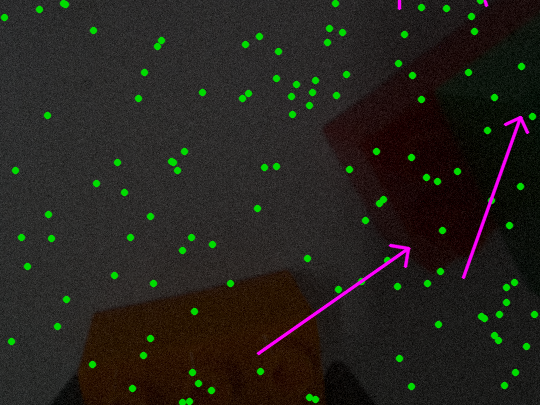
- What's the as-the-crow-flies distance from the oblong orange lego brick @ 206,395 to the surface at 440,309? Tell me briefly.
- It comes to 68 mm.
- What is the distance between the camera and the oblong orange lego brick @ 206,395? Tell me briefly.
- 81 mm.
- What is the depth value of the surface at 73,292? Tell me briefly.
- Approximately 90 mm.
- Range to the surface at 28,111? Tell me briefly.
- 76 mm.
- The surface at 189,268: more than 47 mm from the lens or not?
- yes
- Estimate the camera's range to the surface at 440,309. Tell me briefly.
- The surface at 440,309 sits about 118 mm away.
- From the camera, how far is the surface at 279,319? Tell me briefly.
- 84 mm or so.
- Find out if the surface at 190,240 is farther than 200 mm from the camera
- no
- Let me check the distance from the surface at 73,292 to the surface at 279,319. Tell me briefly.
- roughly 48 mm
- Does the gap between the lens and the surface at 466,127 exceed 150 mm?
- no
